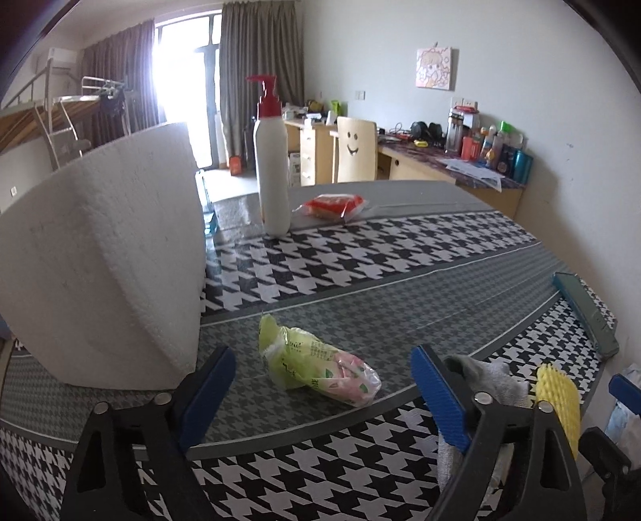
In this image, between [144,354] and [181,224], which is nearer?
[144,354]

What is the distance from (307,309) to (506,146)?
1.178m

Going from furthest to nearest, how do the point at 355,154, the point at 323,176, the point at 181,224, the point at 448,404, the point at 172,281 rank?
the point at 323,176 → the point at 355,154 → the point at 181,224 → the point at 172,281 → the point at 448,404

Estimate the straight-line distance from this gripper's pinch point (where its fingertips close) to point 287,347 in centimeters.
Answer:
2.0

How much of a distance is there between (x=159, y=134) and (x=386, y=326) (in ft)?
0.734

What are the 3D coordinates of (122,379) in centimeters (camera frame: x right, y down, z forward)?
(-14.5, 7.3, 12.4)

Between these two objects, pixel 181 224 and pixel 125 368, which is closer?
pixel 125 368

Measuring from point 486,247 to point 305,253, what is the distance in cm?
26.3

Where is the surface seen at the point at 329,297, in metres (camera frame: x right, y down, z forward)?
(0.006, 0.017, 0.223)

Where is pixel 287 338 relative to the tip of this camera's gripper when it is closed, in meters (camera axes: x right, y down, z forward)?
(-0.020, -0.001, 0.009)

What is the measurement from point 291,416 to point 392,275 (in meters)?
0.169

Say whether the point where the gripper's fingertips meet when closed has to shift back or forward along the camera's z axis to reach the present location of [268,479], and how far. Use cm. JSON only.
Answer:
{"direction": "back", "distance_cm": 2.5}

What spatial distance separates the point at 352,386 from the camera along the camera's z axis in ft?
0.420

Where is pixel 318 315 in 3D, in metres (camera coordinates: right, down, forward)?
(-0.003, 0.030, 0.207)

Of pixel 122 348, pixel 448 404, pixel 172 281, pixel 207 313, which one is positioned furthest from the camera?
pixel 207 313

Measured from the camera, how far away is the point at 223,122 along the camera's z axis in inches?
105.78

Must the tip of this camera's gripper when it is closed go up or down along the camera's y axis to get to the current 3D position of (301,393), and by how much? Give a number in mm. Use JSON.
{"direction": "down", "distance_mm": 42}

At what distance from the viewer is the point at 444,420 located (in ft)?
0.230

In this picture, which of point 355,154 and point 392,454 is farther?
point 355,154

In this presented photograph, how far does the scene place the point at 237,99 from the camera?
2.550 m

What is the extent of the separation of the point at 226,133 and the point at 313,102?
1.292 metres

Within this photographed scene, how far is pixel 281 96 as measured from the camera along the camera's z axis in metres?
2.738

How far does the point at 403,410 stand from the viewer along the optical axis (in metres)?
0.142

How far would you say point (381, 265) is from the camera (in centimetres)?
26.2

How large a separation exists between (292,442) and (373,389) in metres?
0.059

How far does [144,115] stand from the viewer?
2.043m

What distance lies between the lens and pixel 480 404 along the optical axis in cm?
6.3
